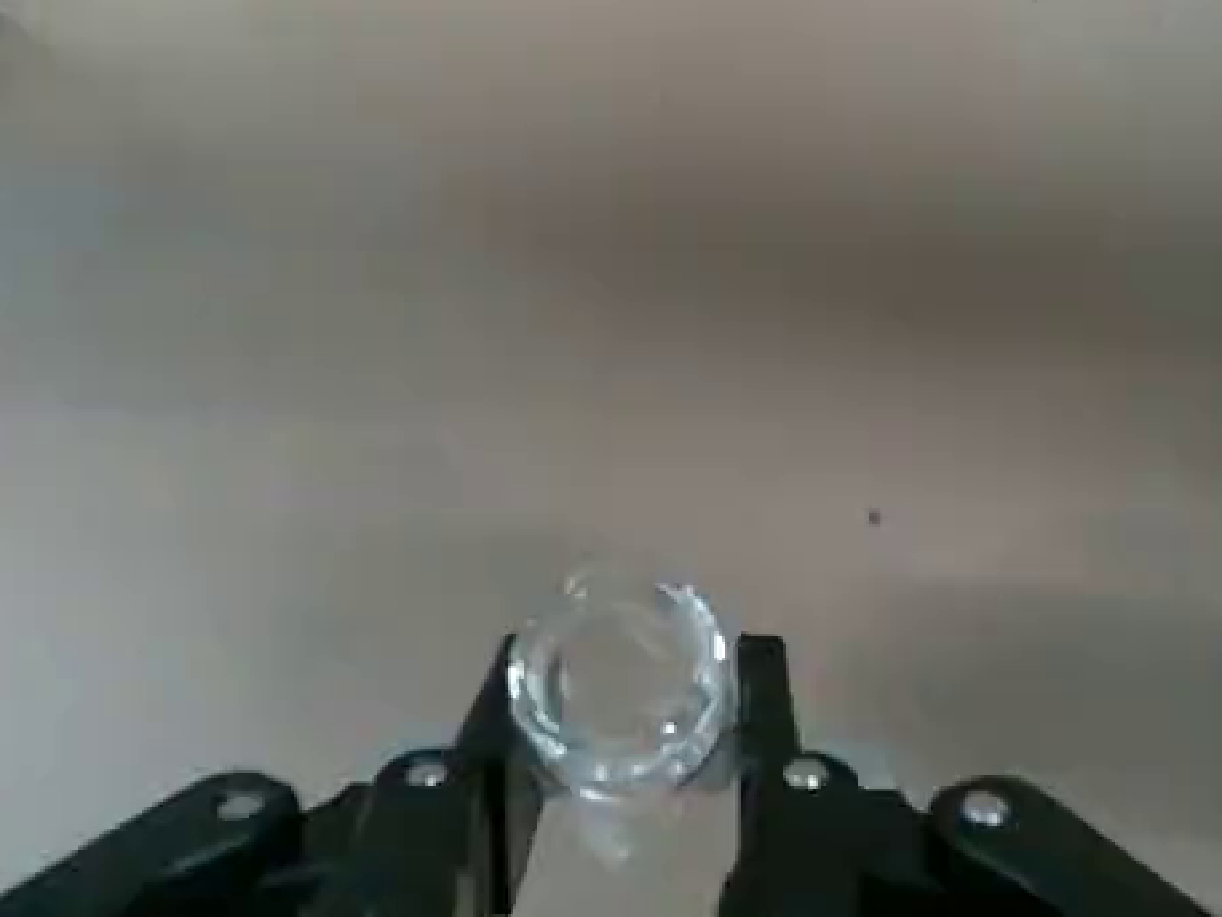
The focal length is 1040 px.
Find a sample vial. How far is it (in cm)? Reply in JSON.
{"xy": [619, 685], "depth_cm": 13.0}
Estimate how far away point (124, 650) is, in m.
0.251
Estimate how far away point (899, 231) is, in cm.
28.6
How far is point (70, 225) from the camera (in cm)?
30.0
